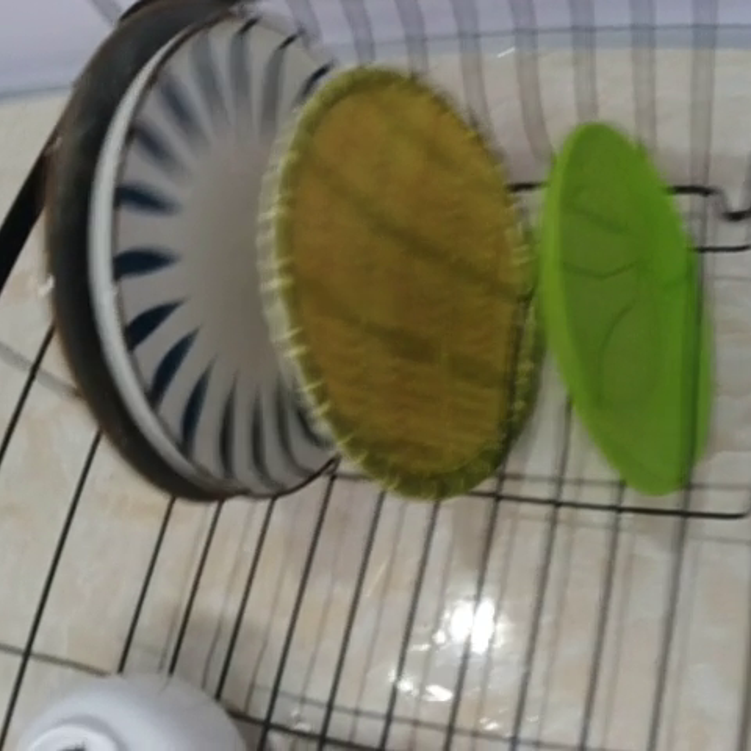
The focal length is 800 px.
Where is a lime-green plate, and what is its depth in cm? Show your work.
Position in the image: (620, 296)
Endpoints: (586, 124), (660, 493)
Apparent size = √((660 − 586)² + (493 − 124)²) = 376 px
True size ≈ 14.6 cm
Depth = focal length × true size ÷ apparent size = 800 × 14.6 ÷ 376 = 31.1 cm
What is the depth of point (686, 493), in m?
0.342
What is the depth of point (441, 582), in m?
0.354
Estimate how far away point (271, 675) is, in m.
0.353
